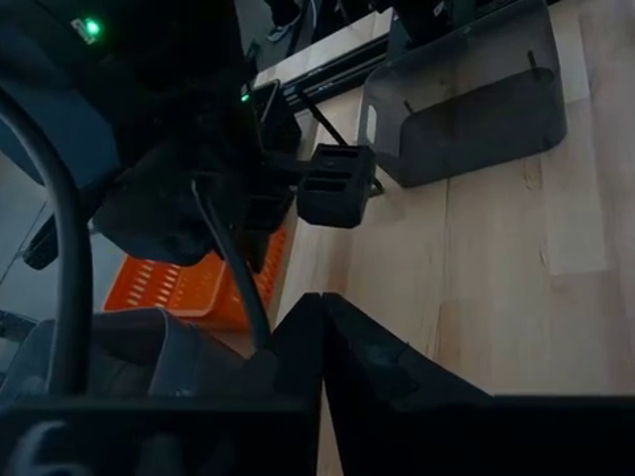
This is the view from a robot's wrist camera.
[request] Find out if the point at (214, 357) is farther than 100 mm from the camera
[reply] yep
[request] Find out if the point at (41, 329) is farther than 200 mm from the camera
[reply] yep
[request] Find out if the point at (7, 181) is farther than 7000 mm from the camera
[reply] nope
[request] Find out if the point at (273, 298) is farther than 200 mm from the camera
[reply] yep
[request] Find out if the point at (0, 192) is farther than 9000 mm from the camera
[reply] nope
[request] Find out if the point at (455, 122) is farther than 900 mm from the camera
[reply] nope
